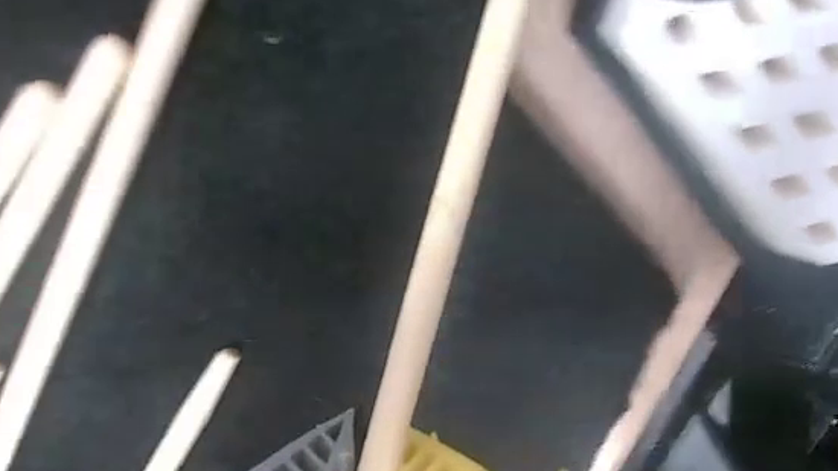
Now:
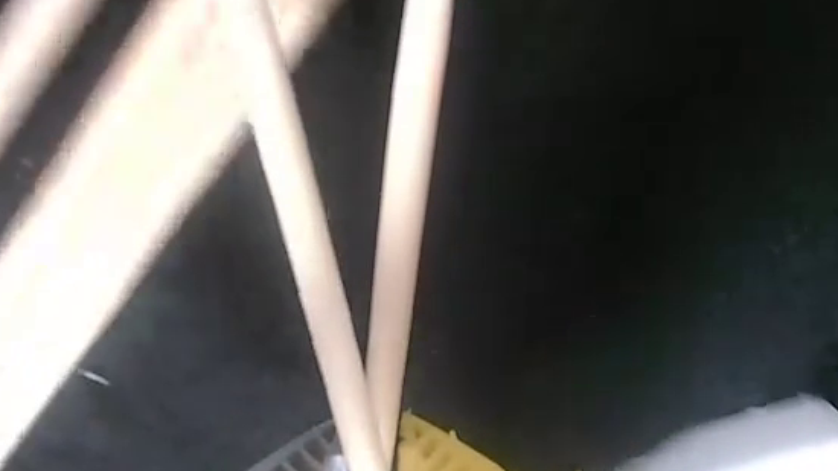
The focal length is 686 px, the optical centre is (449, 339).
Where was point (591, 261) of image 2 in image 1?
out of view
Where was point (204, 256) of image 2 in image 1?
out of view
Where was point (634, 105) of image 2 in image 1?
hidden
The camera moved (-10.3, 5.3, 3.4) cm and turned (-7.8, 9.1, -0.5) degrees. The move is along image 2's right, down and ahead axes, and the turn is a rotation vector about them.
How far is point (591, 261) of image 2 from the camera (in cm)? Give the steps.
Same point in image 1: out of view, so can't triangulate
Estimated depth ≈ 15.5 cm
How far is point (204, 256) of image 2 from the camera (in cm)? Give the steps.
Same point in image 1: out of view, so can't triangulate
Estimated depth ≈ 14.3 cm
